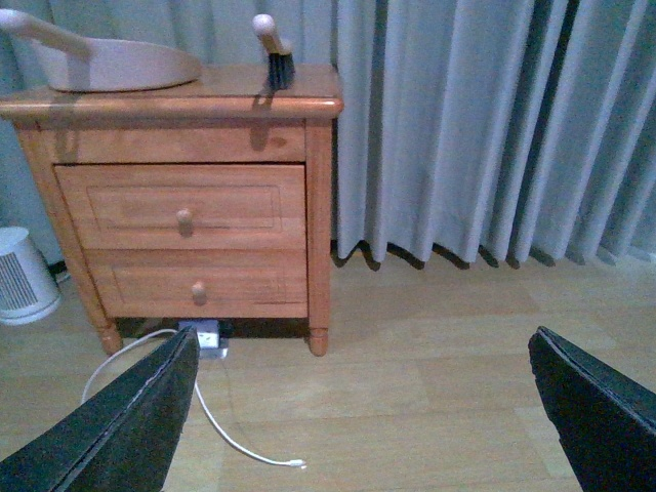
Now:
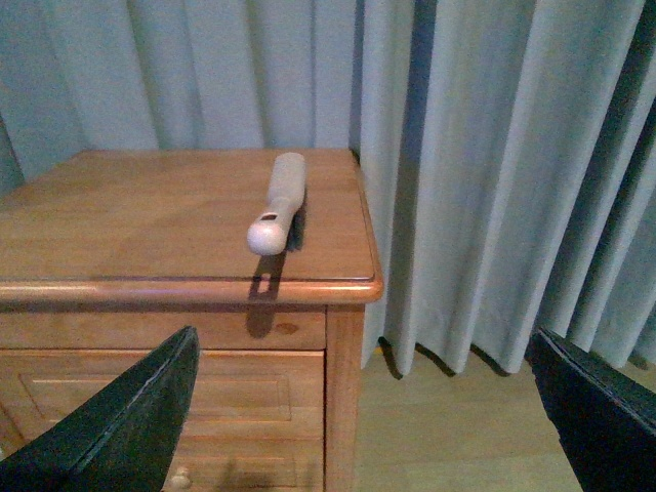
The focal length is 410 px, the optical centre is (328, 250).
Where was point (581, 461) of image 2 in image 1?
on the gripper
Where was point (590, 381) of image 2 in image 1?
on the gripper
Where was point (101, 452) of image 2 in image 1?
on the gripper
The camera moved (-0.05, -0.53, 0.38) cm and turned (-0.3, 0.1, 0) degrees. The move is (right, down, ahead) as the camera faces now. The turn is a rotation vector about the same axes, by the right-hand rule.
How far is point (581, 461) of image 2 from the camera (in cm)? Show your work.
In image 1: it moves with the camera, so can't triangulate
Depth by eye ~ 8.3 cm
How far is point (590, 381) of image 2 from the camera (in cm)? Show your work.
In image 1: it moves with the camera, so can't triangulate
Depth by eye ~ 8.0 cm
